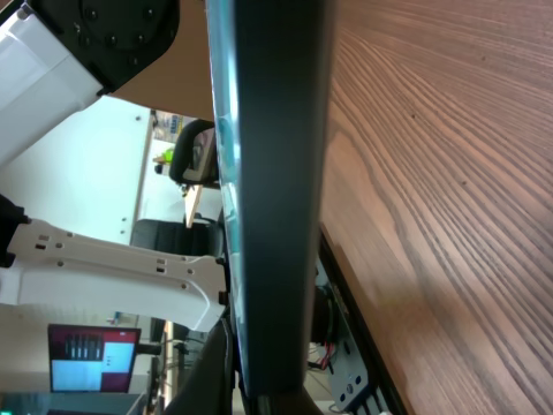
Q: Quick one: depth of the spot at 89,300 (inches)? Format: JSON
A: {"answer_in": 12.8}
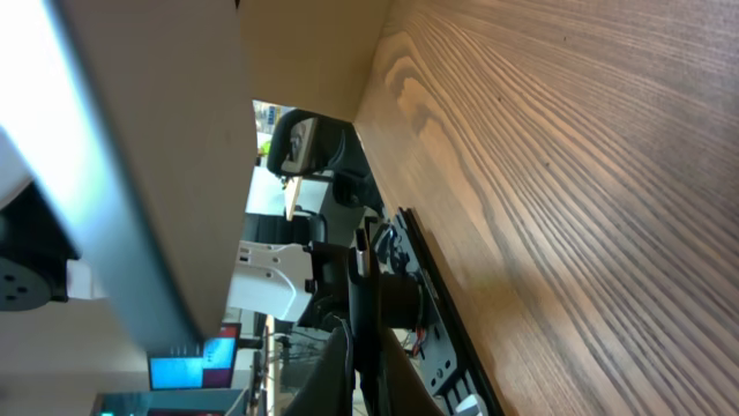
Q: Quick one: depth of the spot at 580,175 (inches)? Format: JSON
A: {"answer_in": 11.1}
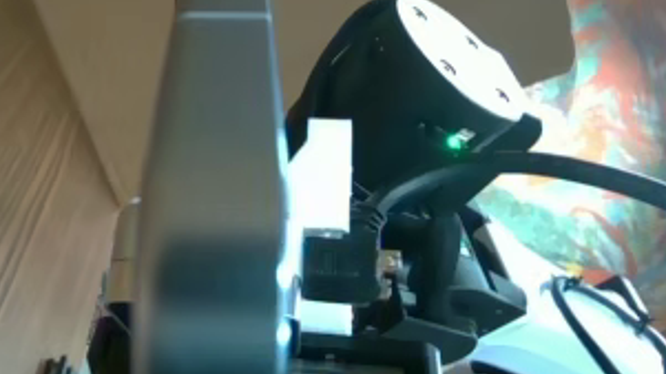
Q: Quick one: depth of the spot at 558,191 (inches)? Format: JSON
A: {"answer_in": 104.8}
